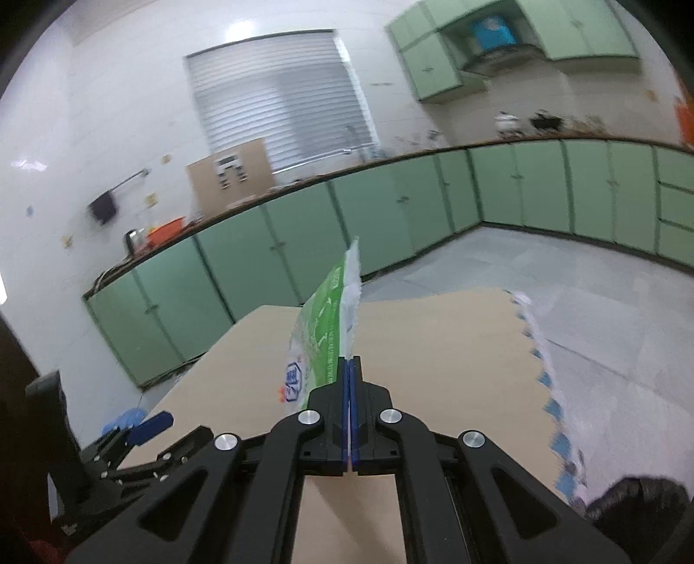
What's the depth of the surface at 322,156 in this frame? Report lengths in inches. 78 in, roughly.
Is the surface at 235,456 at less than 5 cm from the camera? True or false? False
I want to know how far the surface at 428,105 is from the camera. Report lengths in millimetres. About 2237 mm from the camera.
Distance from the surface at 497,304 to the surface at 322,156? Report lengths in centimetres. They're about 206 cm apart.
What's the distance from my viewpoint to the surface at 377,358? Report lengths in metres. I'd estimate 0.33 m.
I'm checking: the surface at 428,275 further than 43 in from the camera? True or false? True
